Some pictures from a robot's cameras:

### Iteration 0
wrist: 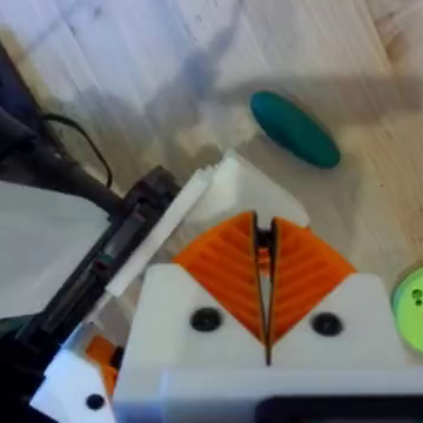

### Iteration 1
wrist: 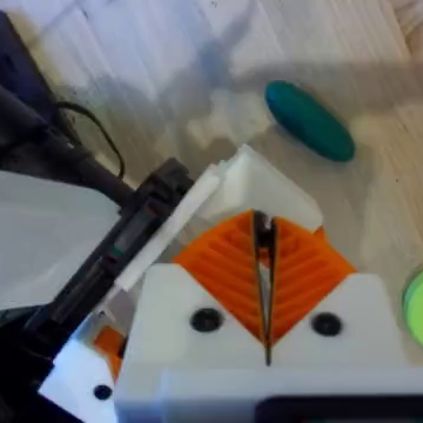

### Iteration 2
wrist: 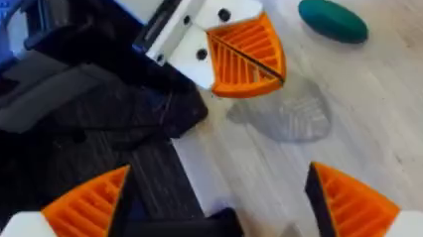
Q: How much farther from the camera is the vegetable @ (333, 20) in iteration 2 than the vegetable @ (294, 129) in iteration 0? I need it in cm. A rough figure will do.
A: 7 cm
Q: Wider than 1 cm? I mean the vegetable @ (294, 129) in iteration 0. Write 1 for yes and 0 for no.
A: 1
